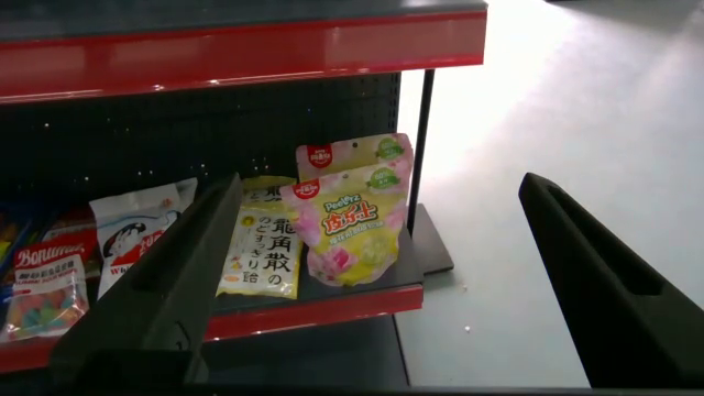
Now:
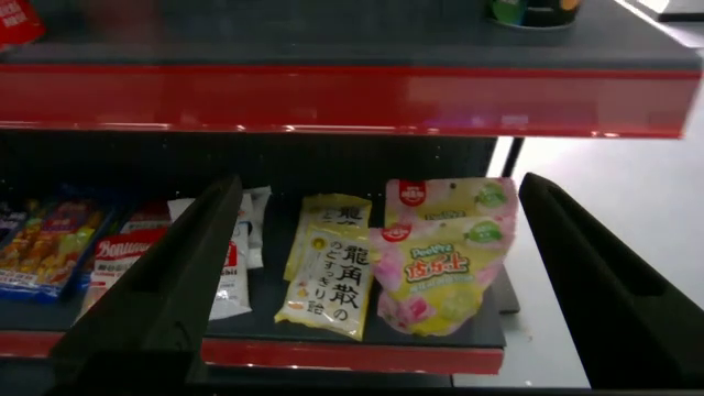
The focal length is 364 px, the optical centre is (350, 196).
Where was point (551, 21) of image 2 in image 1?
out of view
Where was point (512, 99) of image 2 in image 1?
[349, 42]
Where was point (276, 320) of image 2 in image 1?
[216, 295]
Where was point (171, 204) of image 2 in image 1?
[93, 204]
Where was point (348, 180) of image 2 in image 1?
[271, 162]
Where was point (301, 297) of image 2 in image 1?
[236, 270]
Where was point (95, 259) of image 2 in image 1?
[15, 269]
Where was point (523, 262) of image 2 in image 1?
[454, 227]
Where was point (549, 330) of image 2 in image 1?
[480, 279]
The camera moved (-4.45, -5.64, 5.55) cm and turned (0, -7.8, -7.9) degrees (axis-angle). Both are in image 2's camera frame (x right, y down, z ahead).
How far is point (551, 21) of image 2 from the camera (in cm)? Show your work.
Match in image 1: out of view, so can't triangulate
Estimated depth ≈ 24.5 cm
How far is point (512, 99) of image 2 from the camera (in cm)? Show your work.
Match in image 1: (349, 42)
Lens distortion: small
Without the rotation = (349, 42) rotated by (0, 7.8, 7.9) degrees = (420, 45)
Disparity in x = 420 − 512 = -92 px
Pixels from centre = 420 − 350 = 70 px
Depth = (focal length × move right − pixels from centre × move ahead) / disparity = (364 × (-4.45) − 70 × 5.55) / (-92) = (-1619.8 − 388.5) / (-92) = -2008.3 / (-92) = 21.8 cm
